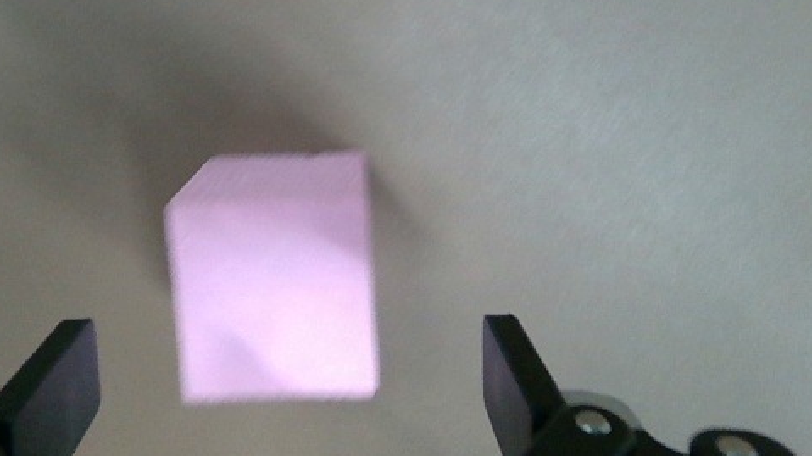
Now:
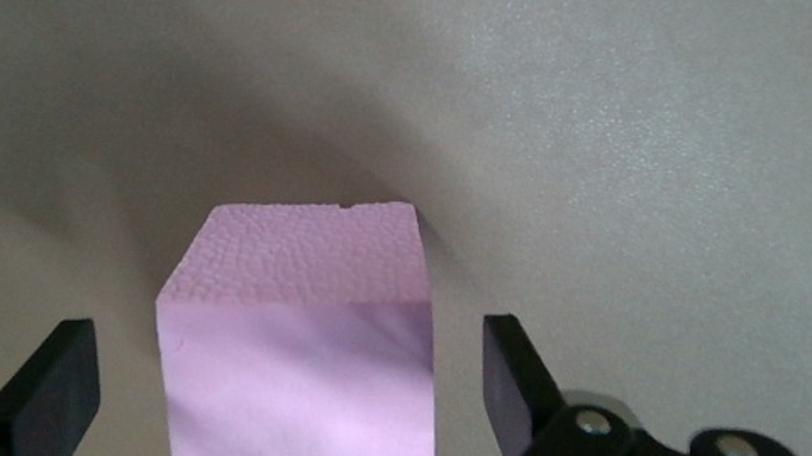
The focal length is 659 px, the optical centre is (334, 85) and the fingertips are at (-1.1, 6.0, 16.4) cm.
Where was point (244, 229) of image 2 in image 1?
[230, 173]
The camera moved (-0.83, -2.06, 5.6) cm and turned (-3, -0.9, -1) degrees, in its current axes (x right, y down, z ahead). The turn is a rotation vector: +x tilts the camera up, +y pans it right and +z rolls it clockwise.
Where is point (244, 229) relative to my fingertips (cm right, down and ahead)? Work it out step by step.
In image 1: (230, 173)
Lens distortion: small
Without the rotation = (230, 173) rotated by (3, 0.9, 1) degrees = (240, 136)
Disparity in y = 136 - 229 = -93 px
Pixels from centre = 136 - 85 = 51 px
Depth = (focal length × move down - pixels from centre × move ahead) / disparity = (659 × (-2.06) - 51 × 5.6) / (-93) = (-1357.54 - 285.6) / (-93) = -1643.14 / (-93) = 17.7 cm
Right of the camera = (x - centre x) × depth / focal length = (244 - 334) × 17.7 / 659 = -2.4 cm
Down from the camera = (y - centre y) × depth / focal length = (229 - 85) × 17.7 / 659 = 3.9 cm
Offset = (right, down, depth) - fingertips = (-2.4, 3.9, 17.7) - (-1.1, 6.0, 16.4) = (-1.3, -2.1, 1.3) cm
Between the fingers? no
